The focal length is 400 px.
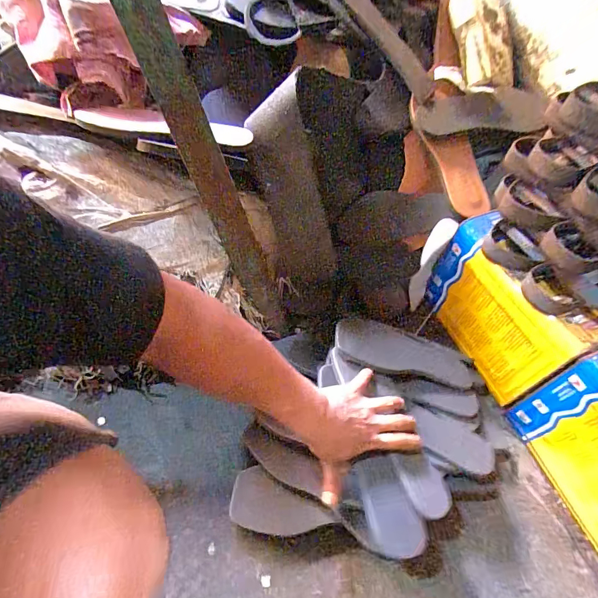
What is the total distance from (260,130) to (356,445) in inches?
18.20

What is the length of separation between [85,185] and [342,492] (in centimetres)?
53.2

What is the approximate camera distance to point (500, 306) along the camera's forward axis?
0.651 metres

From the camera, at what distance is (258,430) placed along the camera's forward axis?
606 millimetres

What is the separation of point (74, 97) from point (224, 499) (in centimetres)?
60.4

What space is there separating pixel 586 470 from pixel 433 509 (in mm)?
251

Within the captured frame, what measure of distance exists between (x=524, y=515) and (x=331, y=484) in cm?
30.5

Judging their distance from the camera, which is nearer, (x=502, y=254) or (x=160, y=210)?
(x=160, y=210)

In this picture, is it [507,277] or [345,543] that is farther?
[507,277]

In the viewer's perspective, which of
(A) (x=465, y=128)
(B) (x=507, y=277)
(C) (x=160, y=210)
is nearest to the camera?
(C) (x=160, y=210)

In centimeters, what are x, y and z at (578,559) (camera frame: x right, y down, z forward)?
(39.1, 36.4, 60.1)

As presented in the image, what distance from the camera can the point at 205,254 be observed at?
0.595 meters

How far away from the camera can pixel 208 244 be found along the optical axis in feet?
1.957

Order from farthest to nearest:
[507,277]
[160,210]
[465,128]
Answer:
[465,128] → [507,277] → [160,210]

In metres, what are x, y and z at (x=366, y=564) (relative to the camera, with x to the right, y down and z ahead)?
(0.088, 0.353, 0.560)

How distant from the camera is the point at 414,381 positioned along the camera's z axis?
0.633 metres

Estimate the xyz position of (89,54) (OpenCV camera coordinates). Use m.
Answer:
(-0.273, -0.319, 0.503)

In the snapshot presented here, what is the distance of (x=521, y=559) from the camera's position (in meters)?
0.586

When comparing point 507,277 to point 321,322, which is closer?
point 507,277

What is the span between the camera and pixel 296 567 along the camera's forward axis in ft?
1.815

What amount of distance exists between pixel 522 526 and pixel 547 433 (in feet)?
0.459

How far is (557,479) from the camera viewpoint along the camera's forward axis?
25.64 inches

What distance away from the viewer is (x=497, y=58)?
0.752m
